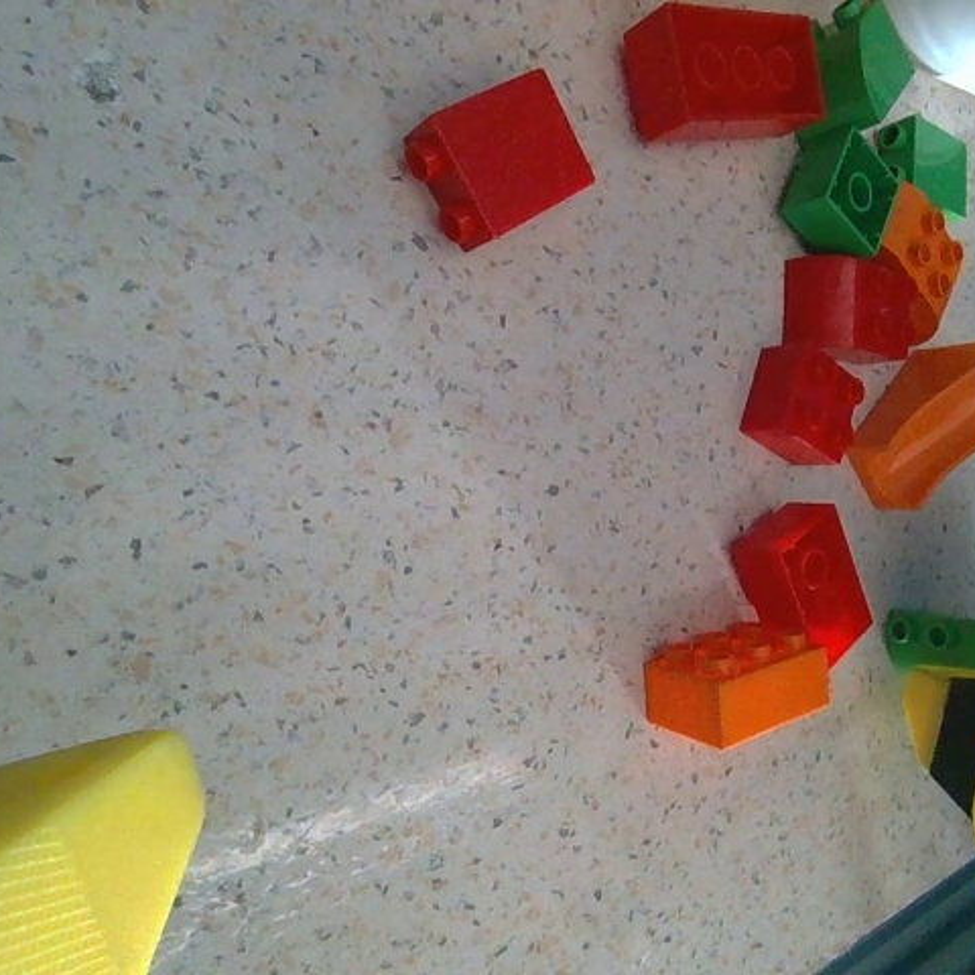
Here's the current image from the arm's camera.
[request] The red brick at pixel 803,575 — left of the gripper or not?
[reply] no
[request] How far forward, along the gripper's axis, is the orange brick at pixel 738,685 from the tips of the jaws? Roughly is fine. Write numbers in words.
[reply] ten centimetres
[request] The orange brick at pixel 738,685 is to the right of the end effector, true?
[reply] yes
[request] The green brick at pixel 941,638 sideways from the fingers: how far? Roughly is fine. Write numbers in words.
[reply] right: fourteen centimetres
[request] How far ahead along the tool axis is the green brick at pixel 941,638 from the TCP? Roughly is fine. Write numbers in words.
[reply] nineteen centimetres
